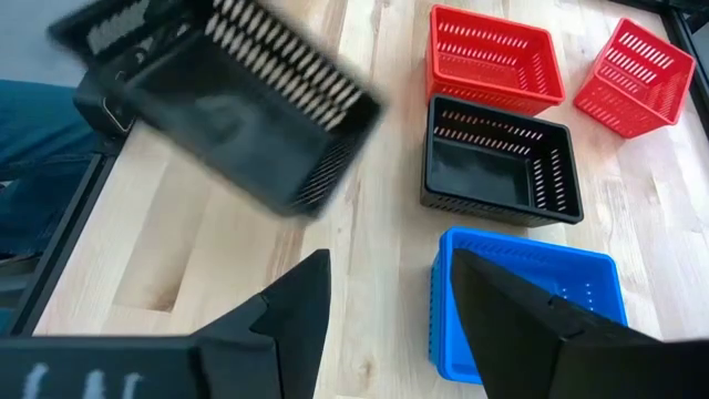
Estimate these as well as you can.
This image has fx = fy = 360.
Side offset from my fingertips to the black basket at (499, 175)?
I'd say 14.6 cm right.

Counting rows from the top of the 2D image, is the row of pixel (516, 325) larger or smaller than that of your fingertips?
The row number is larger for pixel (516, 325).

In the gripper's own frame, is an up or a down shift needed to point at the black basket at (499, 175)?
To aim directly at the black basket at (499, 175), the end effector must shift, in its own frame, down.

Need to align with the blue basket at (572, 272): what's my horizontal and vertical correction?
The move is 18.6 cm right and 12.1 cm down.

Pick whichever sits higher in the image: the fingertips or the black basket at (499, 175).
In the image, the black basket at (499, 175) appears higher than the fingertips.

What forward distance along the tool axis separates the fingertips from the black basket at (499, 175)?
About 29.5 cm along the axis.

